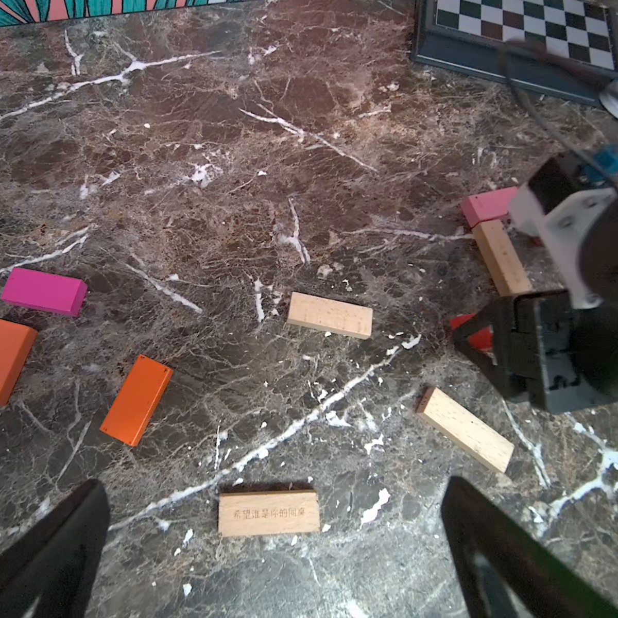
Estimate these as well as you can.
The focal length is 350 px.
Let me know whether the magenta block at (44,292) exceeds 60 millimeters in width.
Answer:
no
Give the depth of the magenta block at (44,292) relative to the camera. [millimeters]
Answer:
approx. 295 millimeters
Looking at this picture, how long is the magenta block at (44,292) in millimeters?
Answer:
approx. 65 millimeters
